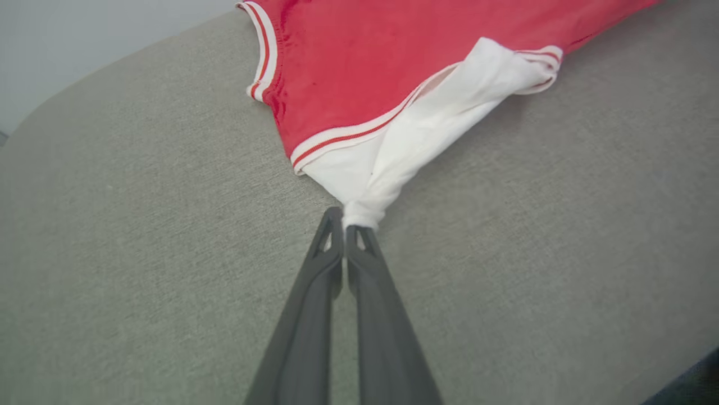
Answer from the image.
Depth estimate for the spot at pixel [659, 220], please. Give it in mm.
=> 150mm
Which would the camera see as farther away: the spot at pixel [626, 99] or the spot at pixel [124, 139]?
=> The spot at pixel [124, 139]
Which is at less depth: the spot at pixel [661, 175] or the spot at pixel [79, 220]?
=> The spot at pixel [661, 175]
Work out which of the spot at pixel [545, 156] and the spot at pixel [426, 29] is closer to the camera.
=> The spot at pixel [545, 156]
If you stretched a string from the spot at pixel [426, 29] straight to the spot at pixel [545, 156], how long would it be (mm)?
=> 134mm
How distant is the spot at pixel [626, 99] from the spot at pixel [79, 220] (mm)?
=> 404mm
